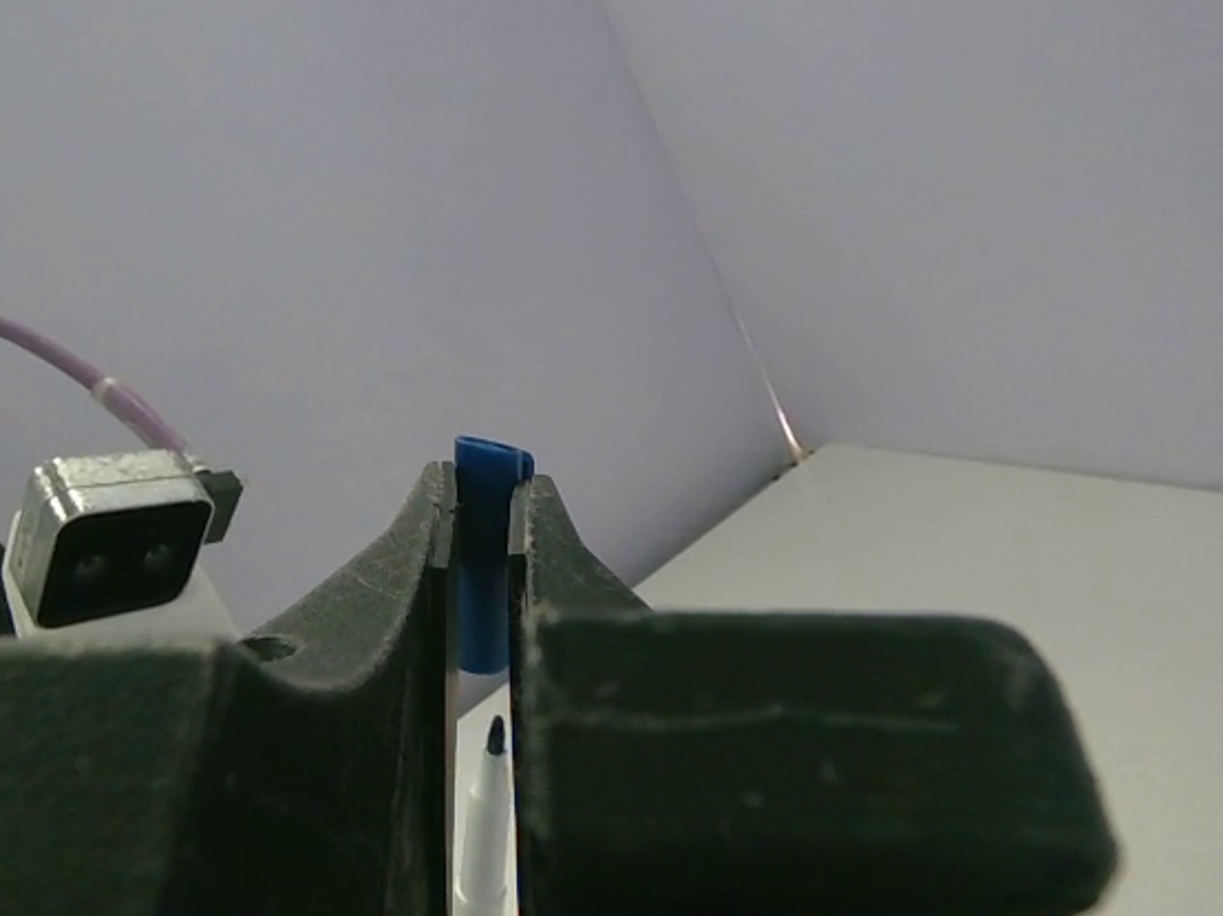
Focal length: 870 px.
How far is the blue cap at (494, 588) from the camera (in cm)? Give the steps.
Physical size ≈ 3.6 cm
Edges: (494, 442), (494, 672)
Apparent size = 672 - 442 = 230 px
Distance = focal length × physical size / apparent size = 870 × 3.6 / 230 = 13.6 cm
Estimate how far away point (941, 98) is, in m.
0.65
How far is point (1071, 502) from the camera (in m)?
0.69
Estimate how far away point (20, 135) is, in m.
0.66
